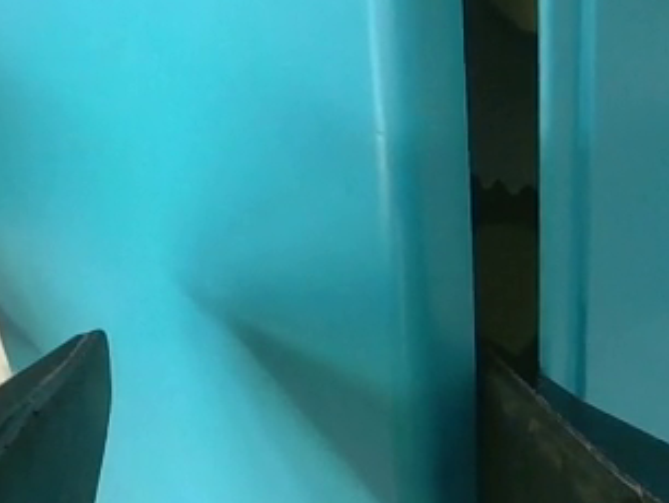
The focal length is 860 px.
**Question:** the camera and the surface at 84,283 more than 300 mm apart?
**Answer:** no

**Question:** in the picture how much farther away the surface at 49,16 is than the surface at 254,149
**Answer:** 30 mm

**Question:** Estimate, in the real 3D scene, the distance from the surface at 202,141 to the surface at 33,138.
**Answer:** 63 mm

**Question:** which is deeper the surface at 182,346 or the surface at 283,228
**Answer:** the surface at 182,346

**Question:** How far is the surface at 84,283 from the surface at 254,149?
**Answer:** 77 mm

